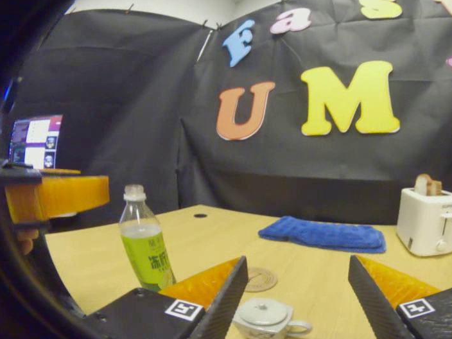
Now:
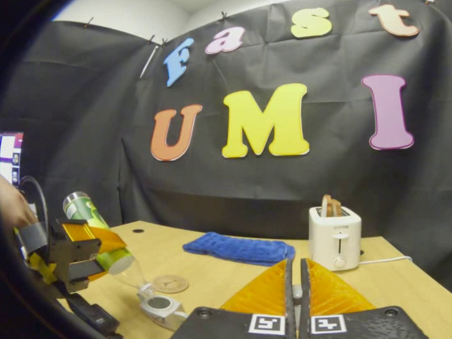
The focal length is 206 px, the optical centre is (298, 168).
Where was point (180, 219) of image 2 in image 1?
[249, 203]
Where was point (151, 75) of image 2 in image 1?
[210, 57]
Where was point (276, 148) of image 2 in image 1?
[363, 125]
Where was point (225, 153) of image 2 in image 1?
[305, 131]
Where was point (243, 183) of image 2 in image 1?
[328, 162]
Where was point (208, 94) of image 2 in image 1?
[280, 71]
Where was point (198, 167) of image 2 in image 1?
[273, 146]
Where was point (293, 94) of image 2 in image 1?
[378, 70]
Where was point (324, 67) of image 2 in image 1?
[404, 47]
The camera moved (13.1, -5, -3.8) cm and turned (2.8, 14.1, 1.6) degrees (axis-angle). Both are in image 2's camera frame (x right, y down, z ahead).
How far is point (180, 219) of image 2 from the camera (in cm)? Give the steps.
Same point in image 1: (249, 203)
Lens distortion: too large to triangulate
Depth by eye: about 78.9 cm
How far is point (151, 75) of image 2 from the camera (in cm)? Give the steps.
Same point in image 1: (210, 57)
Lens distortion: too large to triangulate
Depth by eye: about 98.6 cm
